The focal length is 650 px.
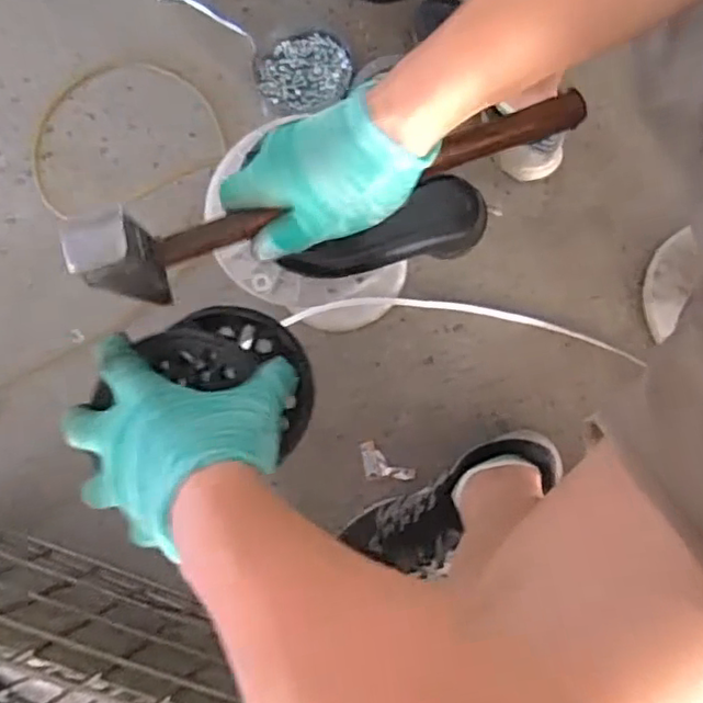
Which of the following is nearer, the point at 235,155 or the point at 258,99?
the point at 235,155

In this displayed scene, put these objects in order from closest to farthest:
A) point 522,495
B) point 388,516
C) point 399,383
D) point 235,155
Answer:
1. point 522,495
2. point 235,155
3. point 388,516
4. point 399,383

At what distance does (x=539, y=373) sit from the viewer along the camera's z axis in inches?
30.60

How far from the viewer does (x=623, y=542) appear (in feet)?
1.06

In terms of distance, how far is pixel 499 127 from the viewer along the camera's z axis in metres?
0.40

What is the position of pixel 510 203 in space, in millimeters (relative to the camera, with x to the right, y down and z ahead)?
(204, -190, 801)

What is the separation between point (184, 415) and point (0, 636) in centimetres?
22.8

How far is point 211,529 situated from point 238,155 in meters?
0.41

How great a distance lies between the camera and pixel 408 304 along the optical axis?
80.1 cm

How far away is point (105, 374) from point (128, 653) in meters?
0.21

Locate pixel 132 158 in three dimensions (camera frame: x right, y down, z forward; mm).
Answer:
(-296, -265, 887)

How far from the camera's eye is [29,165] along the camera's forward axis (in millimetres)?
911

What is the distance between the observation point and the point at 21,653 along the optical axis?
489mm

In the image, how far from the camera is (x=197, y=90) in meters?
0.89

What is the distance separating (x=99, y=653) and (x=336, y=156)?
0.39 meters

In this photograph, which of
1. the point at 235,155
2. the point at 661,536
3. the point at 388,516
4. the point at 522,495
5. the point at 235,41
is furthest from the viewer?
the point at 235,41

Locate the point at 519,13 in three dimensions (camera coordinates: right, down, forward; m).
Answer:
(0.087, -0.176, 0.313)

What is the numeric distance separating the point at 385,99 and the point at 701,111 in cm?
26.5

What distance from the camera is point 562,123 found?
0.41 metres

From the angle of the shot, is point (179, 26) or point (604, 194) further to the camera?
point (179, 26)

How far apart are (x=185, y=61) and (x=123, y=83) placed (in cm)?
9.0

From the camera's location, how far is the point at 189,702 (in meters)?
0.47

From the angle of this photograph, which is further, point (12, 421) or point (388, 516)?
point (12, 421)
